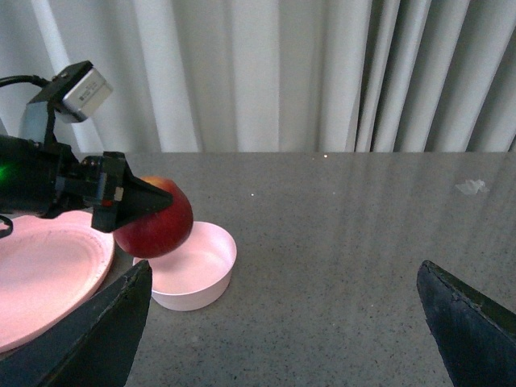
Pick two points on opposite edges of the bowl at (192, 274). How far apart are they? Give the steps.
Physical span: about 11.4 cm
Edges: (156, 301), (232, 238)
Apparent span = sqrt((232 - 156)^2 + (301 - 238)^2) = 99 px
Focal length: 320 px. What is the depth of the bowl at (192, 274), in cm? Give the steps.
Depth = focal length * physical span / apparent span = 320 * 11.4 / 99 = 36.8 cm
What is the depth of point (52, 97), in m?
0.248
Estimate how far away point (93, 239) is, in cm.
45.6
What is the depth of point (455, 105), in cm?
64.6
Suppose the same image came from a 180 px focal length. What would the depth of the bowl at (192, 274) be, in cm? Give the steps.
Depth = focal length * physical span / apparent span = 180 * 11.4 / 99 = 20.7 cm
